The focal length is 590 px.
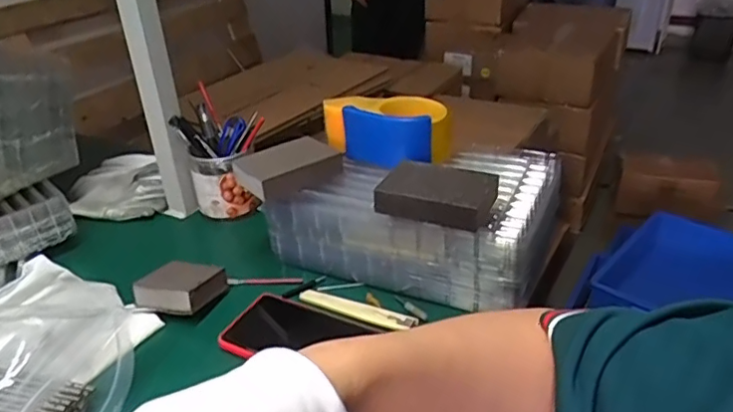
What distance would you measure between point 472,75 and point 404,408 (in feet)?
5.841

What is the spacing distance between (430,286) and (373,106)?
0.670 feet

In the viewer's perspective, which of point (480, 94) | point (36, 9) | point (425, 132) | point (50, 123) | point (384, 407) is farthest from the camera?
point (480, 94)

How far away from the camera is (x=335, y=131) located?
65.8 cm

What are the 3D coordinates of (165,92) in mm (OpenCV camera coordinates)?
(-230, -131, 674)

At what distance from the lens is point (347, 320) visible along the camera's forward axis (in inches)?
22.49

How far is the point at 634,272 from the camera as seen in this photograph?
1.339 metres

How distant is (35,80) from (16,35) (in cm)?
125.7

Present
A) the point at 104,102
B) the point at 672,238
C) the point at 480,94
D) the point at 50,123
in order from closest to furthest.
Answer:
the point at 50,123 < the point at 672,238 < the point at 104,102 < the point at 480,94

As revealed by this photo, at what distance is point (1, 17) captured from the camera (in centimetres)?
164.5

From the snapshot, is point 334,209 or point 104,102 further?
point 104,102

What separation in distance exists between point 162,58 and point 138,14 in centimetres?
5.3

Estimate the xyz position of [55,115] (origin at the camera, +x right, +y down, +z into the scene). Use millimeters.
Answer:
(-373, -108, 705)

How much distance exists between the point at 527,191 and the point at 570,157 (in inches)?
61.22

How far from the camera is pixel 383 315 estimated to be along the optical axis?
56.4cm

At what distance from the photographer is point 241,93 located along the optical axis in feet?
4.362

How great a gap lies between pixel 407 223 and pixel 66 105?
0.455 metres

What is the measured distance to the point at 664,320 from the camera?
0.300m

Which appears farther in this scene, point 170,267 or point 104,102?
point 104,102

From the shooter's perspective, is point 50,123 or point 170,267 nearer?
point 170,267

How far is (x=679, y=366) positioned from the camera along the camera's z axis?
259 millimetres

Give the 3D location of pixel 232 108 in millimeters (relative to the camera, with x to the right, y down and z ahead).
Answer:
(-306, -222, 1345)

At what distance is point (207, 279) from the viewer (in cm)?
59.0
